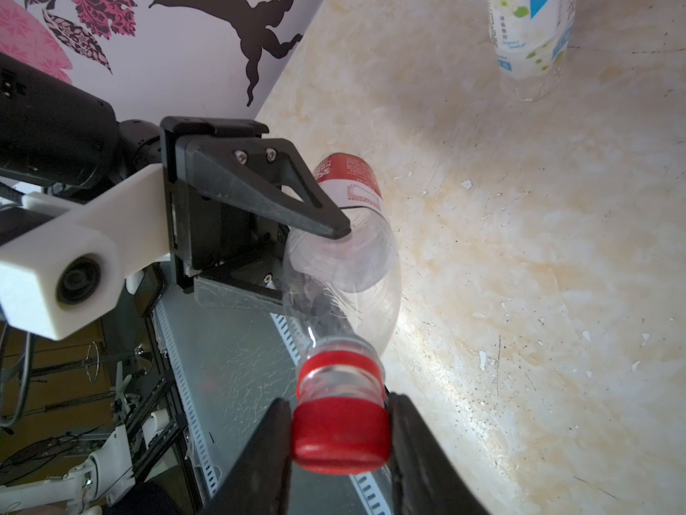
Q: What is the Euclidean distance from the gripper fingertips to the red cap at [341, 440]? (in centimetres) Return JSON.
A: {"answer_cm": 1.8}
